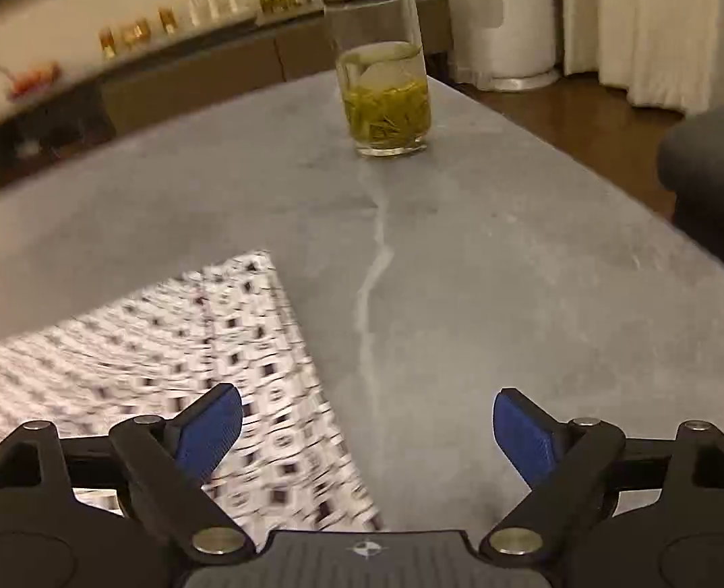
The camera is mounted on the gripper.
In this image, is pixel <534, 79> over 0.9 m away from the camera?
yes
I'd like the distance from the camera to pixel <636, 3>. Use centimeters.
119.0 cm
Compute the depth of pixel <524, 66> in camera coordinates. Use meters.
1.557 m
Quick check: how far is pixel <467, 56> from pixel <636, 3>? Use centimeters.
62.5 cm
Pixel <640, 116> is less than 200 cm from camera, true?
yes
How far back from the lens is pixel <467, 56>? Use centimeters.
158.4 cm
